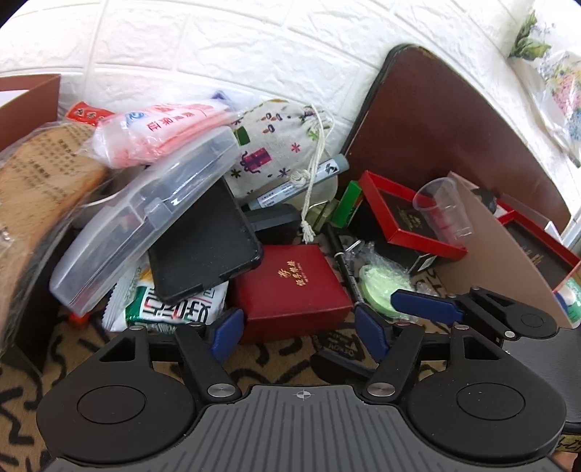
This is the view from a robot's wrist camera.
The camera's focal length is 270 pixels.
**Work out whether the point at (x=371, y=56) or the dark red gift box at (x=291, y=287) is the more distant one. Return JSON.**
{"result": "point at (x=371, y=56)"}

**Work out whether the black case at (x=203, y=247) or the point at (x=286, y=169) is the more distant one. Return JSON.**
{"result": "point at (x=286, y=169)"}

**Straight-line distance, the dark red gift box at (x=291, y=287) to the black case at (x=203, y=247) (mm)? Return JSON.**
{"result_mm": 67}

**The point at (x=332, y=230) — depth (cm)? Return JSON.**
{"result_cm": 30.4}

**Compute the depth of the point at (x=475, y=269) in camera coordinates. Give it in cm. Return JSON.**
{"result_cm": 28.9}

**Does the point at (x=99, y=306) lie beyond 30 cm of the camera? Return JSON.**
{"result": false}

